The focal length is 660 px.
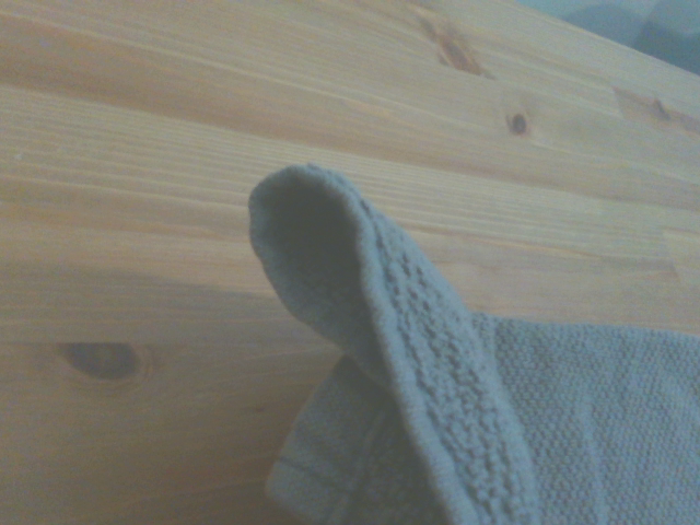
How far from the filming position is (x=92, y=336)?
0.806 feet

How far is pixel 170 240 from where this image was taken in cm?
27.7

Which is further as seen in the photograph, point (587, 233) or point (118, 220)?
point (587, 233)

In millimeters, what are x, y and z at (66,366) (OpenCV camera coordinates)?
(-100, 34, 237)

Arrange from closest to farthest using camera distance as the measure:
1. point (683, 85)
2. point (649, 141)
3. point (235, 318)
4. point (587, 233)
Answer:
point (235, 318), point (587, 233), point (649, 141), point (683, 85)

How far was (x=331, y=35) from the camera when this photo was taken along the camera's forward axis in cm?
38.1

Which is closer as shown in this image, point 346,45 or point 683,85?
point 346,45

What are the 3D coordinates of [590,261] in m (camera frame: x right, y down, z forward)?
(0.155, -0.005, 0.425)

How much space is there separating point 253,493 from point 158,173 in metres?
0.139

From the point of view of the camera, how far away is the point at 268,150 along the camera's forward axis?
32.3 cm

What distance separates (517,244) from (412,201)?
0.076 meters

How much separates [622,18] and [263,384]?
68.5 centimetres

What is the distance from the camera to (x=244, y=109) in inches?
12.82

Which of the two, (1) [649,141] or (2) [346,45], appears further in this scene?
(1) [649,141]

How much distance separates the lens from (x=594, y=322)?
40.2cm

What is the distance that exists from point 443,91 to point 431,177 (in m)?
0.072

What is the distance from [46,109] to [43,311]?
8.7 cm

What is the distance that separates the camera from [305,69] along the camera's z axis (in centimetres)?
35.9

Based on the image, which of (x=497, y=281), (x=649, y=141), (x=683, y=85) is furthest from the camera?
(x=683, y=85)

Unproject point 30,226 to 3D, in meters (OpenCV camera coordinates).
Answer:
(-0.118, -0.016, 0.249)

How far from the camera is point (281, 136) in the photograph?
1.086 feet

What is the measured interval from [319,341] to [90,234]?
0.106 meters

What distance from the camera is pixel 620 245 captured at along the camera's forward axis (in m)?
0.450
